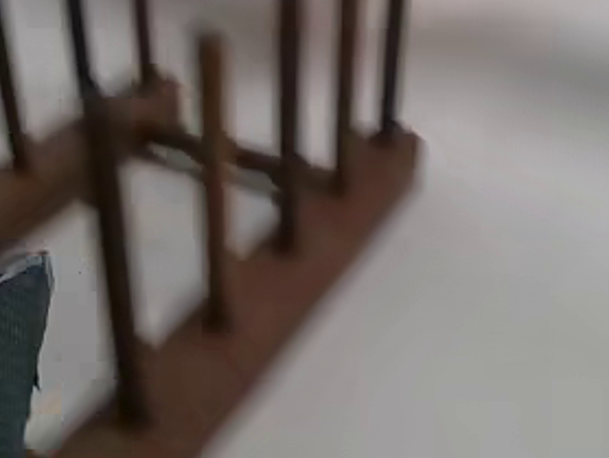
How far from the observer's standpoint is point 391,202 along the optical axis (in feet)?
0.94

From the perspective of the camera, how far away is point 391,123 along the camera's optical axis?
0.30m

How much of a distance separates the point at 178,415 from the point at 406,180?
5.28 inches

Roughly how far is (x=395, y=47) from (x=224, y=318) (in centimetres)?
12.0

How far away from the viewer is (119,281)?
17.1 centimetres

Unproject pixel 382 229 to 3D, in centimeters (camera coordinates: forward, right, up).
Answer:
(28.4, 2.5, 0.0)

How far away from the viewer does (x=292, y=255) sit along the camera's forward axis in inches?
9.77

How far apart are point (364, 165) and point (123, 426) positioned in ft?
0.44

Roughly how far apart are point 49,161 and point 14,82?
0.111ft

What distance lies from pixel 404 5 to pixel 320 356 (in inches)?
4.75

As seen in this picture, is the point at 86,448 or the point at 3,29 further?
the point at 3,29

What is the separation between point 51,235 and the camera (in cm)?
28.1

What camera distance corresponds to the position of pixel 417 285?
0.26 metres

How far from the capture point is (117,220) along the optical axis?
0.538 ft

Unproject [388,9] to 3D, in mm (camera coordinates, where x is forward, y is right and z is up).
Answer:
(283, 27, 72)

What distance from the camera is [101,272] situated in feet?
0.56

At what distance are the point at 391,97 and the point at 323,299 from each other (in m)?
0.08

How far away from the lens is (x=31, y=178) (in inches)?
11.05

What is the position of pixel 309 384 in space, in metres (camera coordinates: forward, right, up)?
(0.223, 0.001, -0.040)
